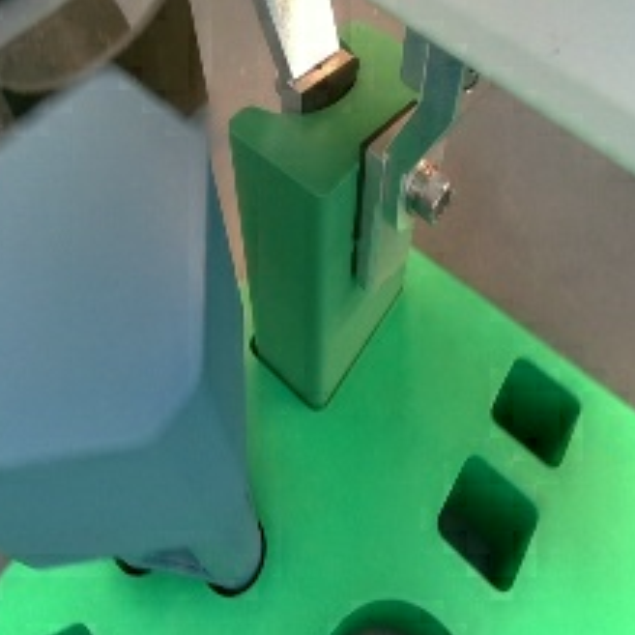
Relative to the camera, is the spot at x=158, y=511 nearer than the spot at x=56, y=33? Yes.
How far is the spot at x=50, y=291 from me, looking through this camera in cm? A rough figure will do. Around 7cm.
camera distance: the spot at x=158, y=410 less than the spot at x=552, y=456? Yes.
